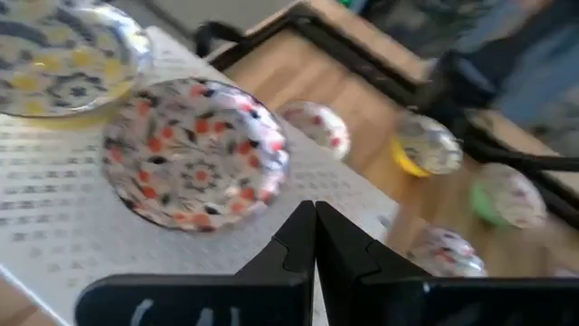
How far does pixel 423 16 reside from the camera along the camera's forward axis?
2390 mm

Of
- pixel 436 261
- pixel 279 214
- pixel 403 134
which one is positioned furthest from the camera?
pixel 403 134

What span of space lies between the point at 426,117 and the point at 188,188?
0.512 meters

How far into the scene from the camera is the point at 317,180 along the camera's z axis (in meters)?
0.279

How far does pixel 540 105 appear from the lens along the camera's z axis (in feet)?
6.367

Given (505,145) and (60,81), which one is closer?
(60,81)

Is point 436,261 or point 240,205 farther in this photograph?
point 436,261

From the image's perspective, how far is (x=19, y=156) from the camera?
0.717 ft

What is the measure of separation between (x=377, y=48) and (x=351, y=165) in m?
0.349

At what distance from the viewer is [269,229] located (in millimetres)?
246

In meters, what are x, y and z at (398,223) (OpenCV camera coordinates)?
(0.175, 0.097, 0.467)

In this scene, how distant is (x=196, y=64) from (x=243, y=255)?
20.3cm

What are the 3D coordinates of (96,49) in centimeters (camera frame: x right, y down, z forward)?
(-16.8, -9.9, 25.6)

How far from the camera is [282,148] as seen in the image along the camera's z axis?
21.0cm

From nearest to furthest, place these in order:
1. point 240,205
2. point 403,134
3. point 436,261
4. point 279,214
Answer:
point 240,205, point 279,214, point 436,261, point 403,134

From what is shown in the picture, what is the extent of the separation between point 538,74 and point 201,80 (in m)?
2.403

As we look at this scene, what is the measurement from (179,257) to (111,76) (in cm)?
16.9

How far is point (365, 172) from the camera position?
1.662 ft

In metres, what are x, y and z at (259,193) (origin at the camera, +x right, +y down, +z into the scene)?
(-0.021, 0.022, 0.207)

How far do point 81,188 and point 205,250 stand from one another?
0.340ft

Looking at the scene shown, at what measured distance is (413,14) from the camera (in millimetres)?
2383

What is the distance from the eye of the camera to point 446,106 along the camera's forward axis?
0.565 metres

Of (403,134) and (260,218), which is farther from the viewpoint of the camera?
(403,134)
